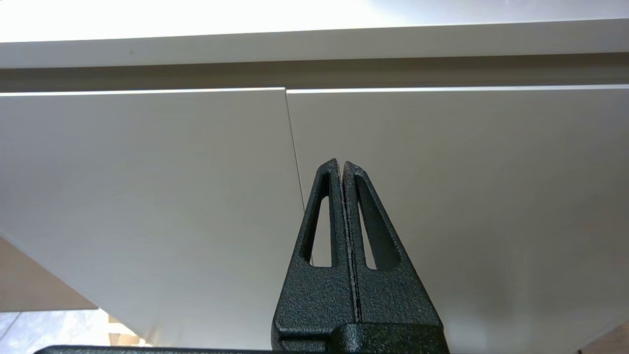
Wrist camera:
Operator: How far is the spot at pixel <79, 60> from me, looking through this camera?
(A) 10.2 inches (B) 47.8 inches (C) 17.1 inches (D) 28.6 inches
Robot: A
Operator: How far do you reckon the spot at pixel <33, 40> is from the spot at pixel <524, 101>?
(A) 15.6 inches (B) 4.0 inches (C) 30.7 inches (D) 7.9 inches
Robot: A
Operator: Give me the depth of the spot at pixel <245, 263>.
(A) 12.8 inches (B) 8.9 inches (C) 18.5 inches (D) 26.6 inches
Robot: C
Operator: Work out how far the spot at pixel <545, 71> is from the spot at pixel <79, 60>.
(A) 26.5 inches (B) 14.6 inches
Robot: B
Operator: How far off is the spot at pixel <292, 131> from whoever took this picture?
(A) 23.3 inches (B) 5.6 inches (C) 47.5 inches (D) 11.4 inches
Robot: D
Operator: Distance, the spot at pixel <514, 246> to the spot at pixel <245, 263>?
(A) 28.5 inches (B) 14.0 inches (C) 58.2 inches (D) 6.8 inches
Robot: B
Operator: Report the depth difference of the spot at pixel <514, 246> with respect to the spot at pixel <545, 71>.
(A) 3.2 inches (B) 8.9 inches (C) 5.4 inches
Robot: C
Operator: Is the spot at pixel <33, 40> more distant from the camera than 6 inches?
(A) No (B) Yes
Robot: B
